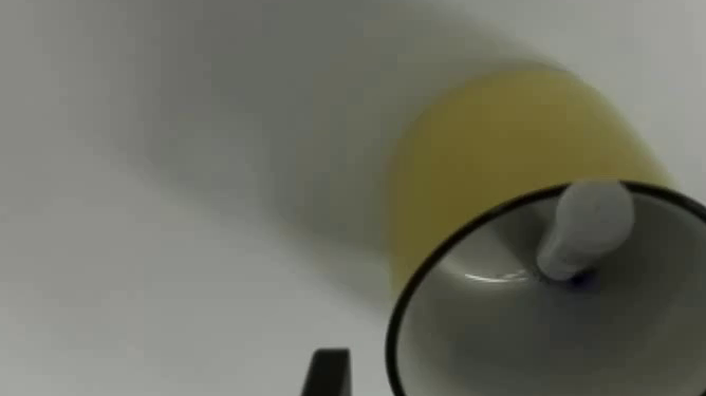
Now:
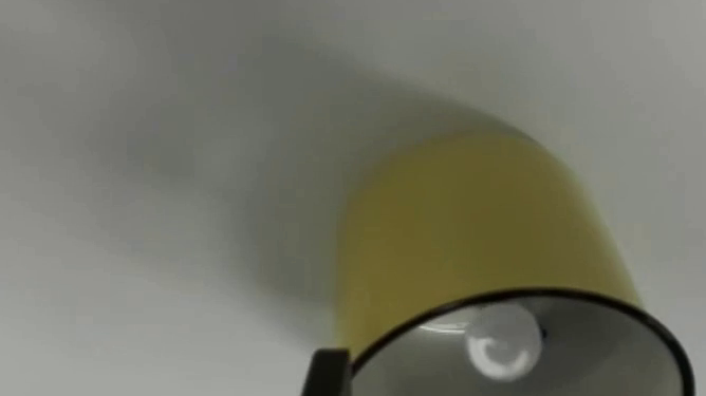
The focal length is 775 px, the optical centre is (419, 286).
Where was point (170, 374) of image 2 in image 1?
[218, 326]
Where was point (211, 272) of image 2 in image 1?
[270, 217]
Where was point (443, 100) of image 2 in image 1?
[509, 45]
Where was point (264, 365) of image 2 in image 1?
[312, 320]
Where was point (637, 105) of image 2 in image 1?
[693, 57]
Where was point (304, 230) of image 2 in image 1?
[365, 176]
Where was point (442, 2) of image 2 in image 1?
out of view
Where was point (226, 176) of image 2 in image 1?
[295, 115]
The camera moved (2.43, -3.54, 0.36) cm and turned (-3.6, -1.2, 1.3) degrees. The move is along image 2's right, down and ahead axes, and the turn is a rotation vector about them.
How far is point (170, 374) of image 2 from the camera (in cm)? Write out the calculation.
In image 1: (218, 326)
Lens distortion: small
Corrected for the turn = (218, 326) rotated by (3.6, 1.2, -1.3) degrees = (236, 282)
Parallax in y = 282 − 374 = -92 px
Pixels from centre = 282 − 286 = -4 px
Depth = (focal length × move down − pixels from centre × move ahead) / parallax = (775 × (-3.54) − (-4) × 0.36) / (-92) = (-2743.5 − (-1.44)) / (-92) = -2742.06 / (-92) = 29.8 cm
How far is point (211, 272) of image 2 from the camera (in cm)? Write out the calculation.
In image 1: (270, 217)
Lens distortion: small
Corrected for the turn = (270, 217) rotated by (3.6, 1.2, -1.3) degrees = (284, 171)
Parallax in y = 171 − 272 = -101 px
Pixels from centre = 171 − 286 = -115 px
Depth = (focal length × move down − pixels from centre × move ahead) / parallax = (775 × (-3.54) − (-115) × 0.36) / (-101) = (-2743.5 − (-41.4)) / (-101) = -2702.1 / (-101) = 26.8 cm
